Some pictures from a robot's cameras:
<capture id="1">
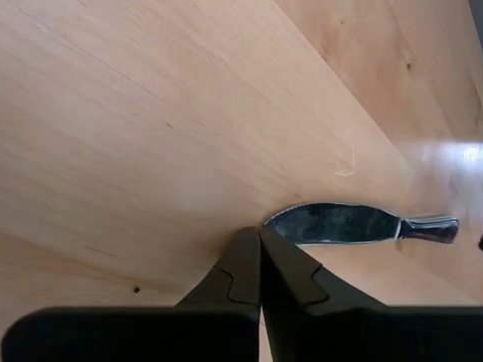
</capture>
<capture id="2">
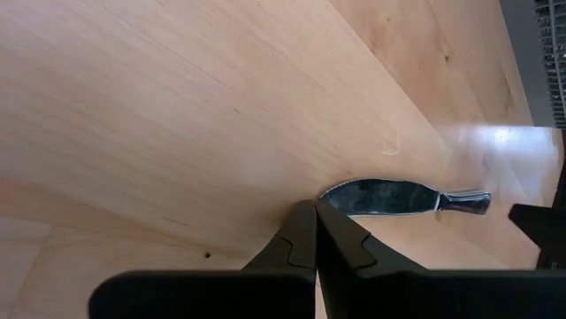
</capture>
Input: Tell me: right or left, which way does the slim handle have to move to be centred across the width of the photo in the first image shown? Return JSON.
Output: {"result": "left"}
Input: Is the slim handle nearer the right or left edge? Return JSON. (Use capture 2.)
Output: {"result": "right"}
